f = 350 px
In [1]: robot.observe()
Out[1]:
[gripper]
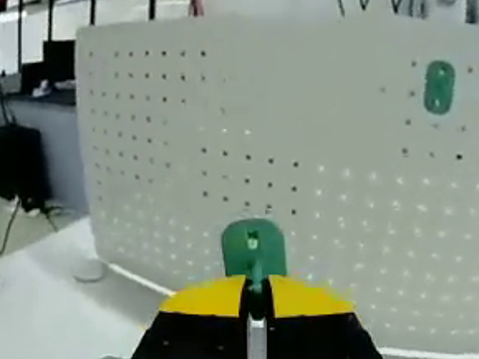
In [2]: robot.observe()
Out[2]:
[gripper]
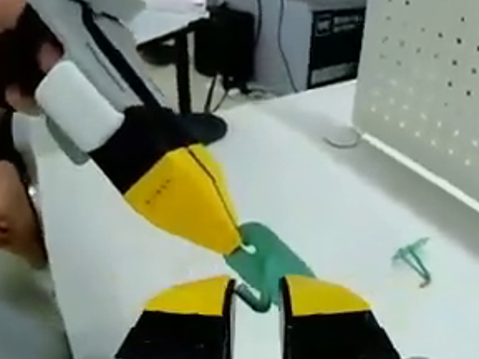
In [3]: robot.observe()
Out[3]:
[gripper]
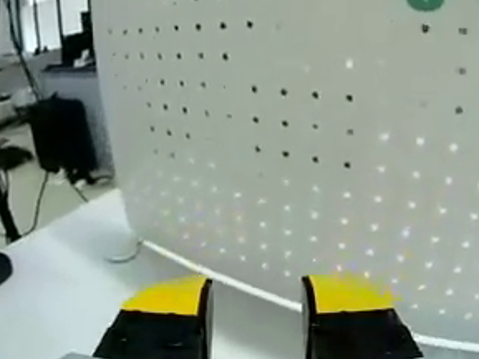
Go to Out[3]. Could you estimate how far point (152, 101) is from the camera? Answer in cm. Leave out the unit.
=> 34.3
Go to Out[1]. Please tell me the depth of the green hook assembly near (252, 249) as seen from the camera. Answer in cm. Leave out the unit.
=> 13.7
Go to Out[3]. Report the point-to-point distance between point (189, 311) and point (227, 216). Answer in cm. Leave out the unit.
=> 26.1
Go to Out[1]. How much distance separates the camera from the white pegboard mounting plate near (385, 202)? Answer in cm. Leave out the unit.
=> 31.0
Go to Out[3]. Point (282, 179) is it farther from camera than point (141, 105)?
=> No.
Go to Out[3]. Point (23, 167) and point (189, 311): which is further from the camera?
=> point (23, 167)
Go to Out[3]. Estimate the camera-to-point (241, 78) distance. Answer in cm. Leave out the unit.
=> 27.1
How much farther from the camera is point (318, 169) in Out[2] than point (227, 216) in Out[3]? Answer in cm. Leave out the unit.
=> 7.5
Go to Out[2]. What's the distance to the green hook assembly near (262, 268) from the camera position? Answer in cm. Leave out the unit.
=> 14.0
